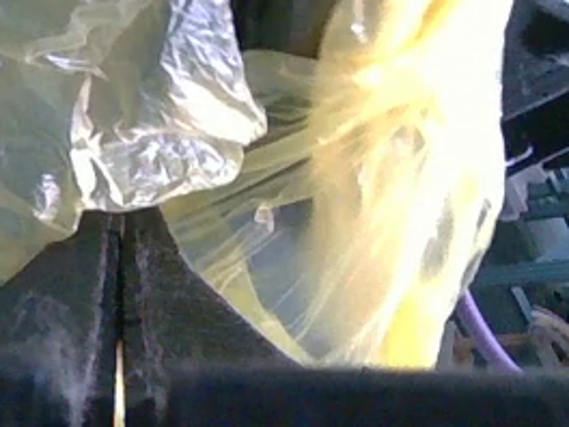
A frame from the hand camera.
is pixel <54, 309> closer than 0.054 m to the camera nope
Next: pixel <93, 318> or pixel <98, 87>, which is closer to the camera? pixel <93, 318>
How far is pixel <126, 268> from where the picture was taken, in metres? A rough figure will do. 0.11 m
